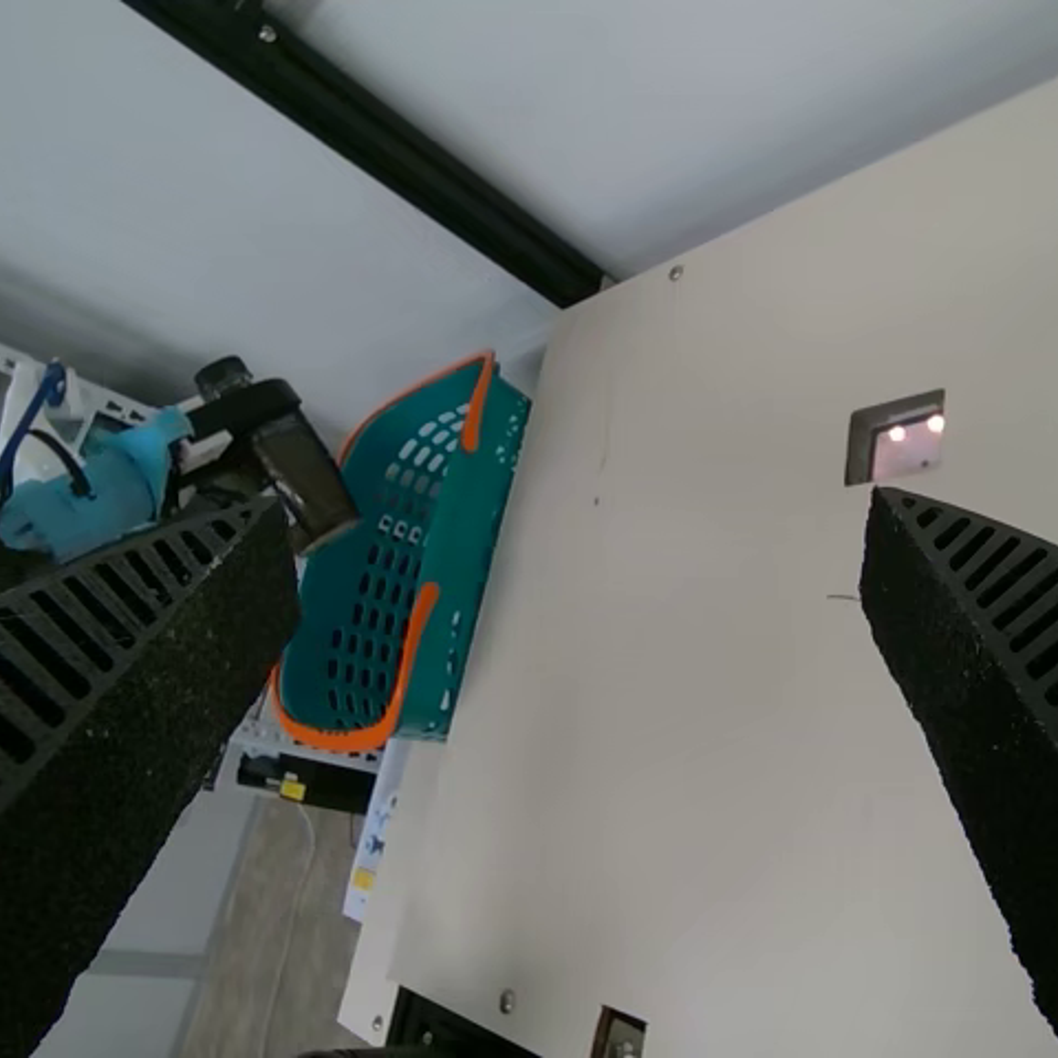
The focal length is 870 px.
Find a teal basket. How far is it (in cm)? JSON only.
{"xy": [371, 666], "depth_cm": 92.3}
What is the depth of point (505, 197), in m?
0.768
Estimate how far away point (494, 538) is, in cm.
77.1
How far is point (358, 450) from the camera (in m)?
0.953
